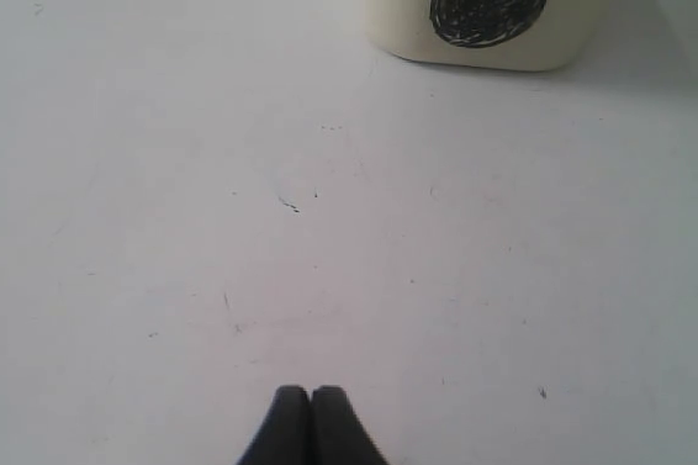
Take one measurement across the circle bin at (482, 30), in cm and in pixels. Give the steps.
Physical size ~ 14.0 cm
Edge pixels: (369, 35), (590, 35)
Apparent size = 590 - 369 = 221 px
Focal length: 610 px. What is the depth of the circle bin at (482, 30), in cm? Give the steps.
Distance = focal length * physical size / apparent size = 610 * 14.0 / 221 = 38.6 cm
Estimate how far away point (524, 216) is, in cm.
31.9
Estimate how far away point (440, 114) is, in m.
0.374
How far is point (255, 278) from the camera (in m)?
0.279
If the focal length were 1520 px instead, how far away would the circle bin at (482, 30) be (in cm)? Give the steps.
Distance = focal length * physical size / apparent size = 1520 * 14.0 / 221 = 96.3 cm
